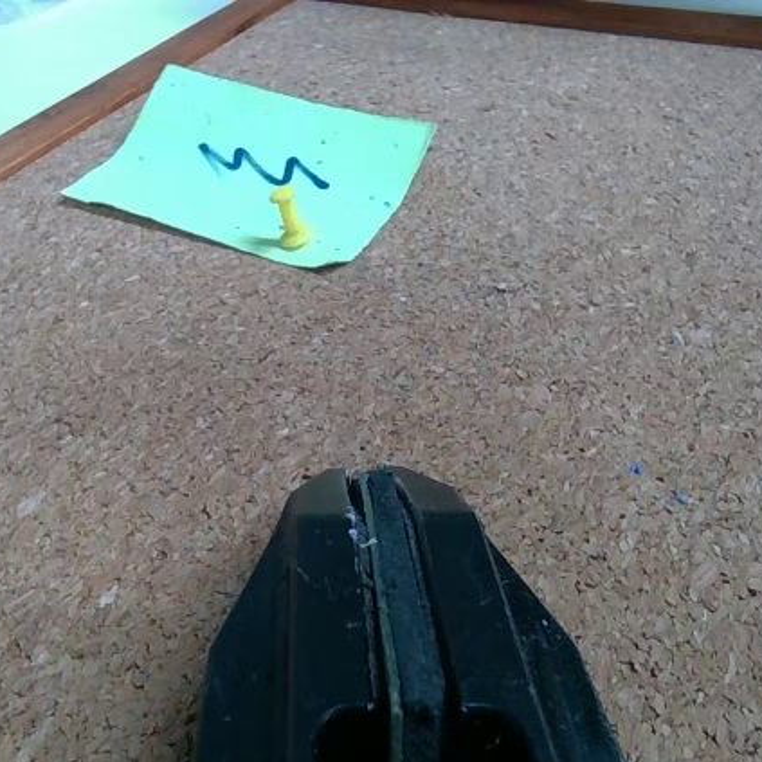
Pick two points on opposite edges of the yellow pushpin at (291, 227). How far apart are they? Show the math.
Real size ≈ 1.3 cm
Opposite edges: (275, 191), (300, 247)
Size in pixels = sqrt((300 - 275)^2 + (247 - 191)^2) = 61 px
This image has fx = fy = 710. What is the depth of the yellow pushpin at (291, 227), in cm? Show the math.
Distance from the camera = focal length * real size / size in pixels = 710 * 1.3 / 61 = 15.1 cm
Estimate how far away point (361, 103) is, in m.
0.20
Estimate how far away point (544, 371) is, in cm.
12.6
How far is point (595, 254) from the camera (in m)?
0.15
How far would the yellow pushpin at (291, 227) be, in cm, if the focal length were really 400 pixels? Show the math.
Distance from the camera = focal length * real size / size in pixels = 400 * 1.3 / 61 = 8.5 cm
